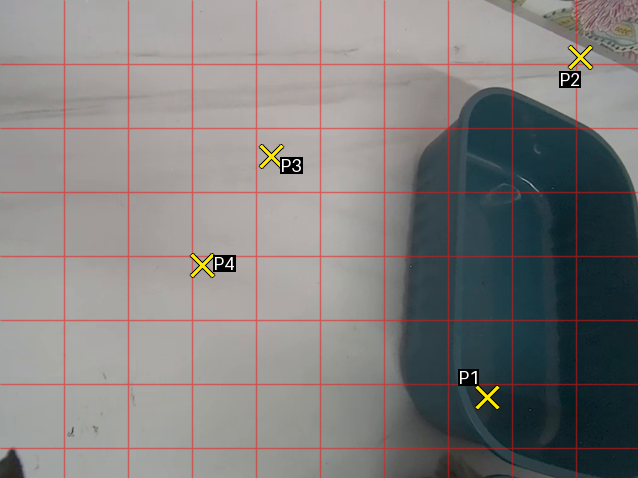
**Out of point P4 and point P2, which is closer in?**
point P4

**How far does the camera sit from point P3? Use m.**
0.322 metres

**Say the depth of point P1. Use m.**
0.352 metres

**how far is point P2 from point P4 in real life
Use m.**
0.496 metres

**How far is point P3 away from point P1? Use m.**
0.235 metres

